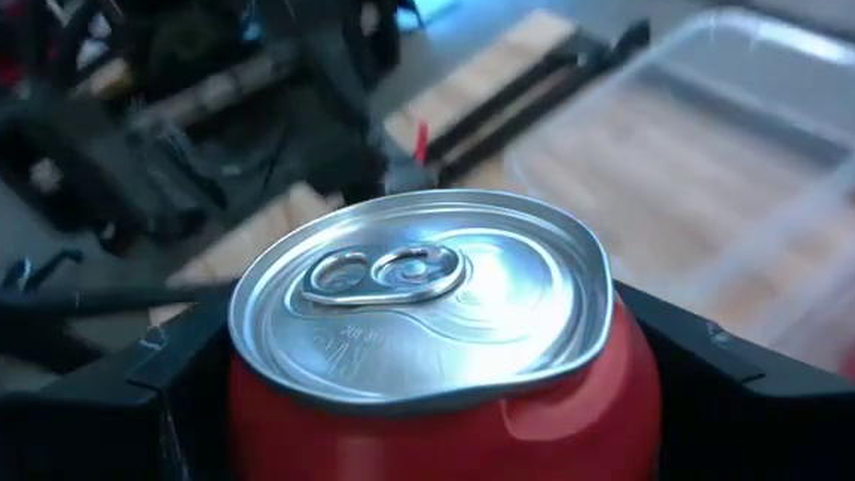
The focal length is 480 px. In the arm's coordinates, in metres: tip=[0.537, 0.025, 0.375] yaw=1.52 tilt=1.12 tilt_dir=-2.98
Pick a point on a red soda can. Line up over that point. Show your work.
Red soda can: at (421, 316)
Going straight down, the gripper lands at: (430, 293)
Error right in the picture ~ 0.007 m
Error up in the picture ~ -0.021 m
Picture right, in the arm's axes = (cos(yaw), sin(yaw)) = (cos(1.52), sin(1.52)) = (0.051, 0.999)
Picture up, in the arm's axes = (-sin(yaw), cos(yaw)) = (-0.999, 0.051)
Move = error right * picture right + error up * picture up = 0.007 * (0.051, 0.999) + (-0.021) * (-0.999, 0.051) = (0.021, 0.006) m
Target = tip + move = (0.537, 0.025) + (0.021, 0.006) = (0.558, 0.031) m
Length of the move = sqrt(0.021**2 + 0.006**2) = 0.022 m
Already lined up (within 0.02 m)? 0.022 >= 0.02, so no
